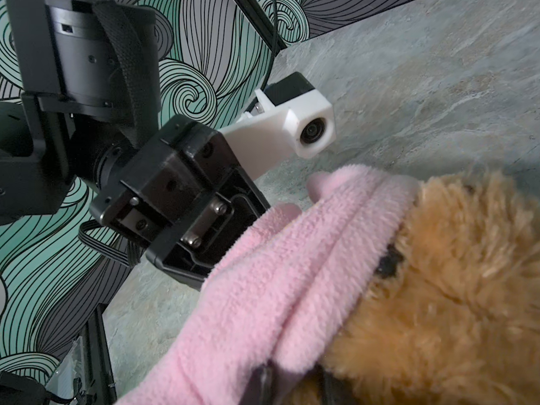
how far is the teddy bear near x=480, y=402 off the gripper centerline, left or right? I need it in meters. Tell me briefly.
0.053 m right, approximately.

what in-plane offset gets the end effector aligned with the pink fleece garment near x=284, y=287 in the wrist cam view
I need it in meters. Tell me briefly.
The offset is 0.002 m left and 0.032 m up.

